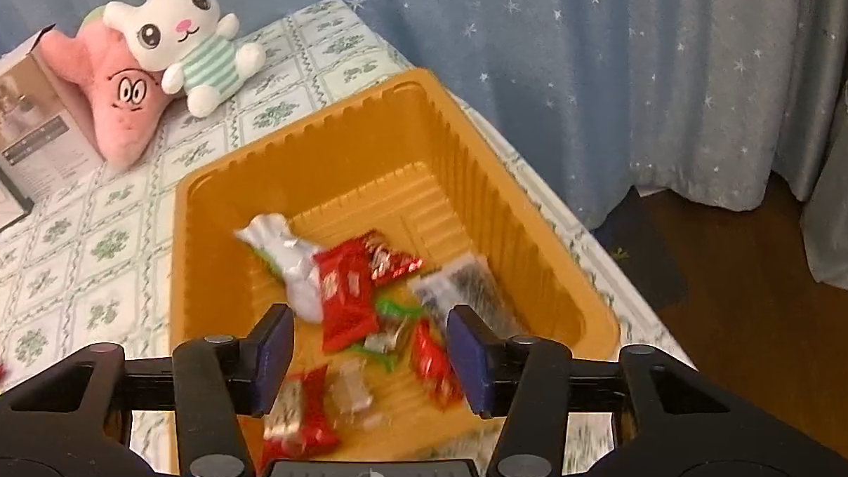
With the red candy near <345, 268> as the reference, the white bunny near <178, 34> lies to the left in the picture.
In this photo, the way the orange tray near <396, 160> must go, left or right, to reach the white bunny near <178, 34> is left.
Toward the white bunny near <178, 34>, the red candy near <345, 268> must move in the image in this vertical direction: up.
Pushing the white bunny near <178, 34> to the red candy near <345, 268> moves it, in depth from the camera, closer
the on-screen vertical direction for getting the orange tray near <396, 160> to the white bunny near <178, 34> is up
